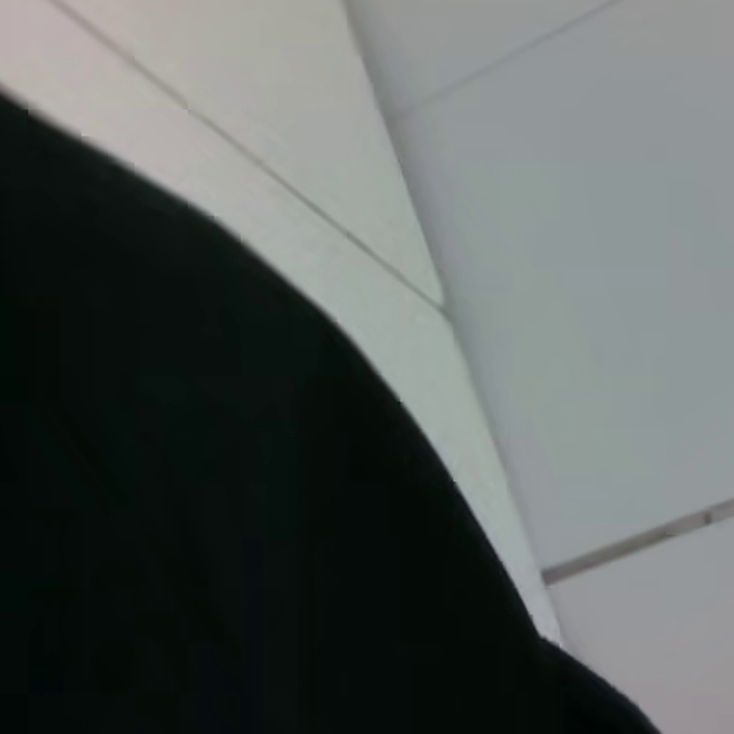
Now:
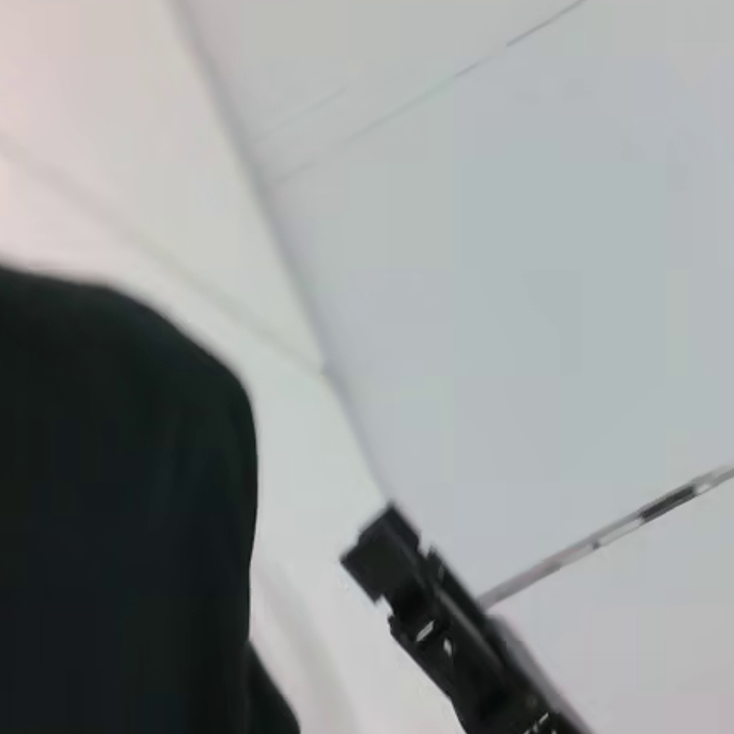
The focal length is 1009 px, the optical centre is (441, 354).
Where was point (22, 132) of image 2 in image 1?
[161, 50]
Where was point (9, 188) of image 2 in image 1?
[144, 112]
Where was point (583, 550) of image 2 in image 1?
[695, 523]
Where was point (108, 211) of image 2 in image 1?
[241, 137]
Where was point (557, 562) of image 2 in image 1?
[666, 532]
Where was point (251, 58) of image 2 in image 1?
out of view
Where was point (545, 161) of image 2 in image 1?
[698, 106]
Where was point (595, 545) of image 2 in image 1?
[707, 519]
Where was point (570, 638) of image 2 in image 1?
[672, 611]
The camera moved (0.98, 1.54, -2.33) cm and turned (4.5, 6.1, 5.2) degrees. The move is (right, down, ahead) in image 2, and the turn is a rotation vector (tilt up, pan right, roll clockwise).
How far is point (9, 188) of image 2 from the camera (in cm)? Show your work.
Same point in image 1: (144, 112)
Lens distortion: small
Without the rotation = (144, 112) rotated by (-4.5, -6.1, -5.2) degrees = (11, 220)
Shift in y = 220 - 188 = 32 px
Pixels from centre = 220 - 354 = -134 px
Depth = (focal length · move down - pixels from centre · move ahead) / shift = (1009 · 1.54 - (-134) · (-2.33)) / 32 = (1553.86 - 312.22) / 32 = 1241.64 / 32 = 38.8 cm
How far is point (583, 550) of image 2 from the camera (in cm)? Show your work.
Same point in image 1: (695, 523)
Lens distortion: small
Without the rotation = (695, 523) rotated by (-4.5, -6.1, -5.2) degrees = (604, 582)
Shift in y = 582 - 550 = 32 px
Pixels from centre = 582 - 354 = 228 px
Depth = (focal length · move down - pixels from centre · move ahead) / shift = (1009 · 1.54 - 228 · (-2.33)) / 32 = (1553.86 - (-531.24)) / 32 = 2085.1 / 32 = 65.2 cm
